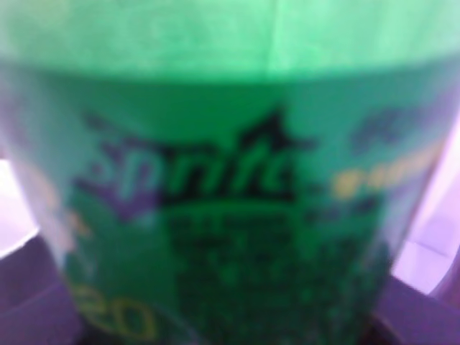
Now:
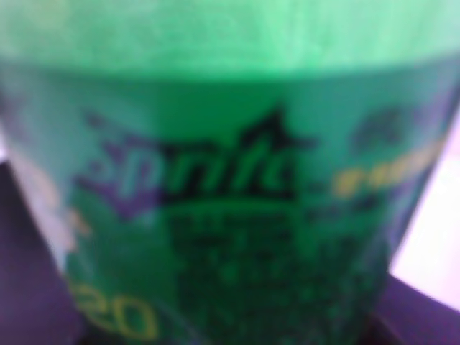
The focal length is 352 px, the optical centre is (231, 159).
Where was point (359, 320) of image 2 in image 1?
on the gripper
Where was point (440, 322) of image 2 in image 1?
on the gripper
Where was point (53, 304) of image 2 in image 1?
on the gripper
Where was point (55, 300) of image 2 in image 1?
on the gripper
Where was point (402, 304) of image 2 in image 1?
on the gripper
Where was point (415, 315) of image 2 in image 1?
on the gripper
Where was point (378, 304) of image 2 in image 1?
on the gripper
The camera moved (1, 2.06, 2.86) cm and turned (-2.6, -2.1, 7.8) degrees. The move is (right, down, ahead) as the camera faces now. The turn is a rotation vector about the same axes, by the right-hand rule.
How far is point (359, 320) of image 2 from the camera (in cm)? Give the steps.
In image 1: it moves with the camera, so can't triangulate
Depth ≈ 6.3 cm
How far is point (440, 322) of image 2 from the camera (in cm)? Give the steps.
In image 1: it moves with the camera, so can't triangulate
Depth ≈ 6.0 cm
